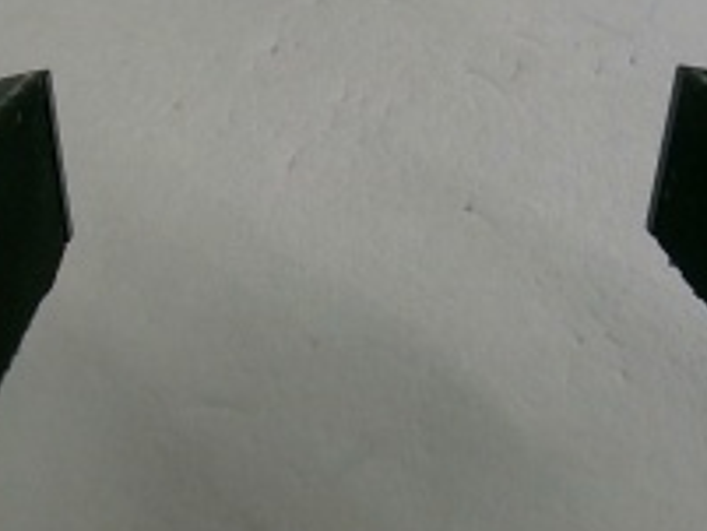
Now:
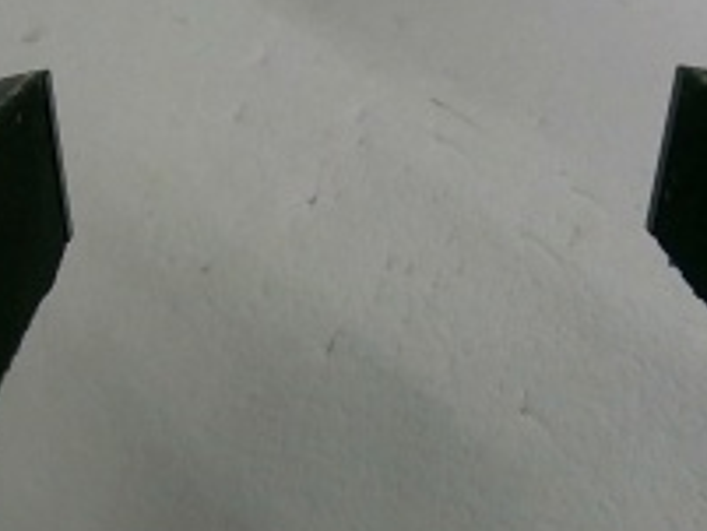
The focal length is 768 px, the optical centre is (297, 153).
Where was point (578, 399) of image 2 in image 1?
[517, 197]
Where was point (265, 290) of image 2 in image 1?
[230, 119]
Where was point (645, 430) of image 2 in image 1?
[577, 220]
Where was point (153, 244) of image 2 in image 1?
[128, 86]
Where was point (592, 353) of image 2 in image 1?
[530, 162]
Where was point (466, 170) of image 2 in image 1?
[415, 20]
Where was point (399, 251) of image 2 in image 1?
[353, 86]
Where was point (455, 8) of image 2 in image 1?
out of view
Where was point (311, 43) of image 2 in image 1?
out of view
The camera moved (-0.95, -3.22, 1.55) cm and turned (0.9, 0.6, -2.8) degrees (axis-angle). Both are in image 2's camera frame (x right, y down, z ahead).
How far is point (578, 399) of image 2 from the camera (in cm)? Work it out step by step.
In image 1: (517, 197)
Lens distortion: small
Corrected for the turn = (517, 197) rotated by (-0.9, -0.6, 2.8) degrees = (506, 219)
Disparity in y = 219 - 399 = -180 px
Pixels from centre = 219 - 153 = 66 px
Depth = (focal length * move down - pixels from centre * move ahead) / disparity = (768 * (-3.22) - 66 * 1.55) / (-180) = (-2472.96 - 102.3) / (-180) = -2575.26 / (-180) = 14.3 cm
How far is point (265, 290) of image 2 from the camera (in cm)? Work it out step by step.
In image 1: (230, 119)
Lens distortion: small
Corrected for the turn = (230, 119) rotated by (-0.9, -0.6, 2.8) degrees = (223, 128)
Disparity in y = 128 - 290 = -162 px
Pixels from centre = 128 - 153 = -25 px
Depth = (focal length * move down - pixels from centre * move ahead) / disparity = (768 * (-3.22) - (-25) * 1.55) / (-162) = (-2472.96 - (-38.75)) / (-162) = -2434.21 / (-162) = 15.0 cm
